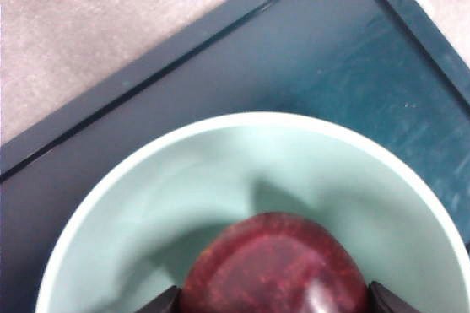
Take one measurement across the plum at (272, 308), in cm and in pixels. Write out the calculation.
Real size ≈ 5.5 cm
Edge pixels: (180, 308), (369, 308)
Size in pixels = 369 − 180 = 189 px
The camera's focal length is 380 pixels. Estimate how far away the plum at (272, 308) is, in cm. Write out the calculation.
Depth = focal length × real size ÷ size in pixels = 380 × 5.5 ÷ 189 = 11.1 cm
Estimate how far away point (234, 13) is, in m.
0.174
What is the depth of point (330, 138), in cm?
11.9
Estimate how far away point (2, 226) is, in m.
0.152
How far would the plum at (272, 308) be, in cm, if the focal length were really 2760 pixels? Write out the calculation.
Depth = focal length × real size ÷ size in pixels = 2760 × 5.5 ÷ 189 = 80.3 cm
